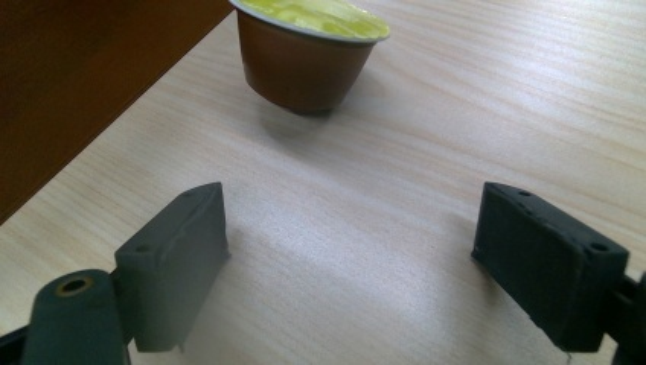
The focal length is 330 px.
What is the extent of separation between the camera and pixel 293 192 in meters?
0.115

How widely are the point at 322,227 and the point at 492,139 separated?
73 mm

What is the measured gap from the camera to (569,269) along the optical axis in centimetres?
6.0

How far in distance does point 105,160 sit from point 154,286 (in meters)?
0.085

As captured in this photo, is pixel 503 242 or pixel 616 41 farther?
pixel 616 41

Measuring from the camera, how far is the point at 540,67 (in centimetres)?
14.2

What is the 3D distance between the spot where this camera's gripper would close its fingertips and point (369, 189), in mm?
9

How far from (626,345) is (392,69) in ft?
0.386

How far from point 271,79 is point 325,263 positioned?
5.8cm

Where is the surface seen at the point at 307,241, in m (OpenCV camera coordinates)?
(-0.005, 0.019, 0.107)

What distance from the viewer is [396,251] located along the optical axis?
0.105 meters

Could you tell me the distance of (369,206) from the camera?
0.369ft

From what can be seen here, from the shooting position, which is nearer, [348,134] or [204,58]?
[348,134]

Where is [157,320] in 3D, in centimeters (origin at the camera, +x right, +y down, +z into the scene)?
(-3.1, 2.6, 6.2)

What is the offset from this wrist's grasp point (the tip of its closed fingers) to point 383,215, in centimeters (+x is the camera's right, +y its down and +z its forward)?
(1.1, 0.5, -0.2)

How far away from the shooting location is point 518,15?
15.8cm

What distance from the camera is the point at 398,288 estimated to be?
0.100m

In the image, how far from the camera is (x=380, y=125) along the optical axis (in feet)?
0.421

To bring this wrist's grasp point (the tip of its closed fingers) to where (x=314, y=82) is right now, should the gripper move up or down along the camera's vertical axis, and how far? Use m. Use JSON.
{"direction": "up", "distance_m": 0.038}

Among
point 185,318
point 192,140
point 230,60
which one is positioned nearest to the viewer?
point 185,318

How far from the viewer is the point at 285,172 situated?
0.390 feet

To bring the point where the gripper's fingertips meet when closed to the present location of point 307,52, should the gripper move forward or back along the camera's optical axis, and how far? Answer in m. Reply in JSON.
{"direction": "back", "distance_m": 0.027}

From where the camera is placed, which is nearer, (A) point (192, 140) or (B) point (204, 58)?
(A) point (192, 140)

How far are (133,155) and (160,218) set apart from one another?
0.066m

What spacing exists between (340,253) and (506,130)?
8.1 cm

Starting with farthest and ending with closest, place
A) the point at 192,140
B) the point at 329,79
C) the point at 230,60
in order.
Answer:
the point at 230,60
the point at 192,140
the point at 329,79

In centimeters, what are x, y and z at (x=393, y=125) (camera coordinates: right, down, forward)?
(2.8, -2.2, 12.8)
